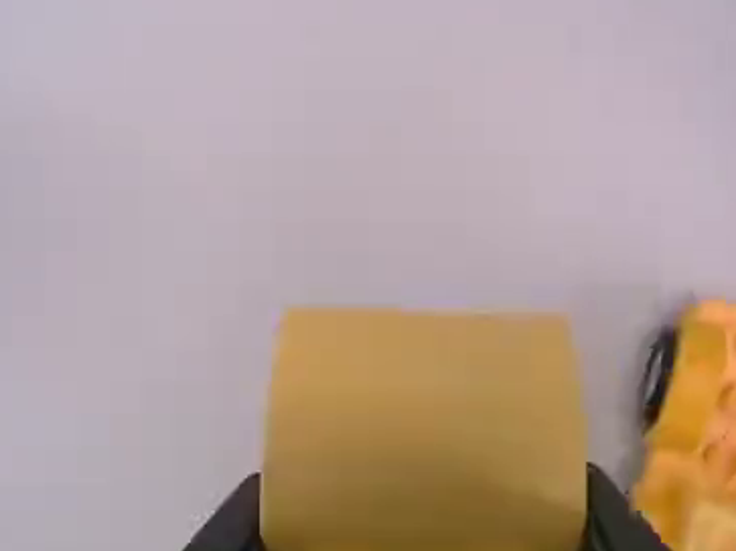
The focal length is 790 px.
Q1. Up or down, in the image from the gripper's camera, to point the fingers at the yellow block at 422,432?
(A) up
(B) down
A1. (A)

